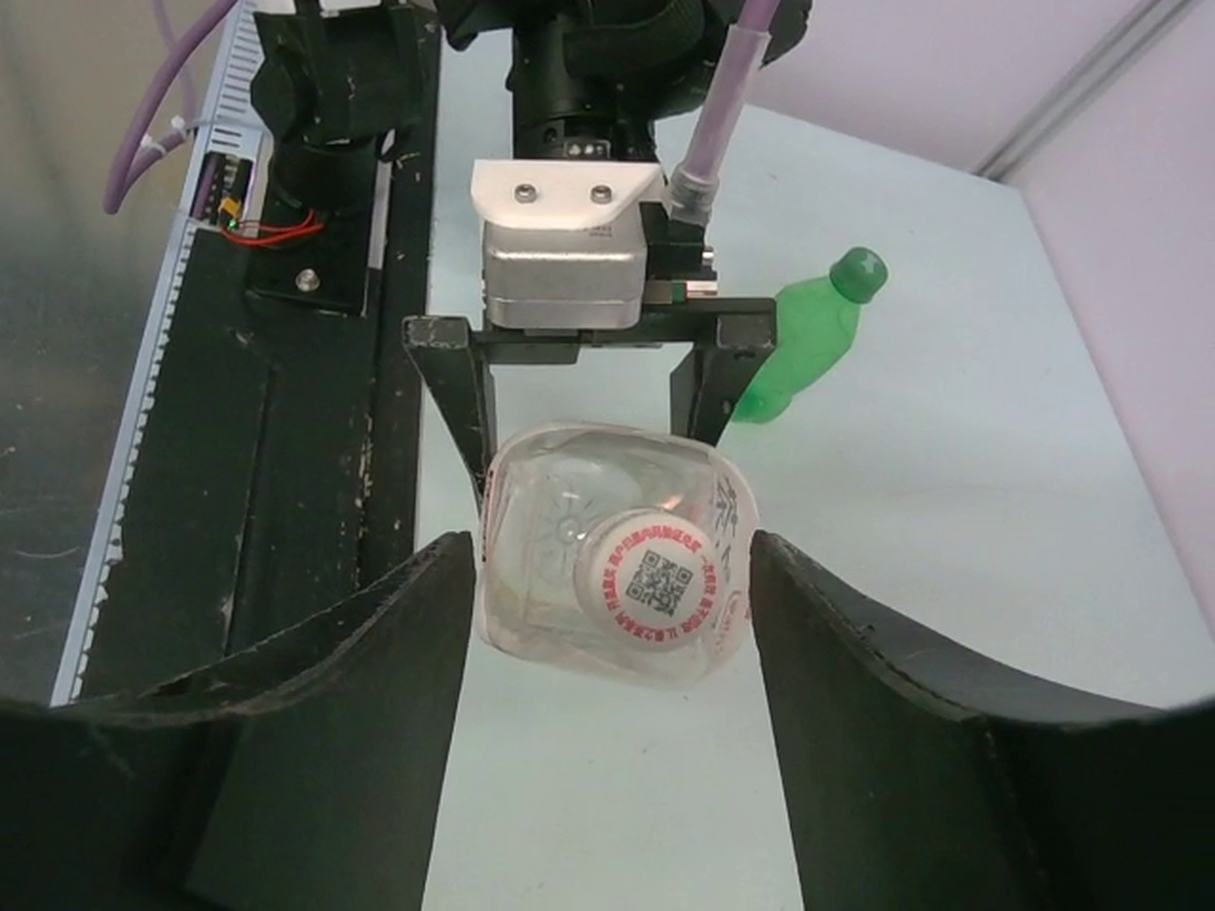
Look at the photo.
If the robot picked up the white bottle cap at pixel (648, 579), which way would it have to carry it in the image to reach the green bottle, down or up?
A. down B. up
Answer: B
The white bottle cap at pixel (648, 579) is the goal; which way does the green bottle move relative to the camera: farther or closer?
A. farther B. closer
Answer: B
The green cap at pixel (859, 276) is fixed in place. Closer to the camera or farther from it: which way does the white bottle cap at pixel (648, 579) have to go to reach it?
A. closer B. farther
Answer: B
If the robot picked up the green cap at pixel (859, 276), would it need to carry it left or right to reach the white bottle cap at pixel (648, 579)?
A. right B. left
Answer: B
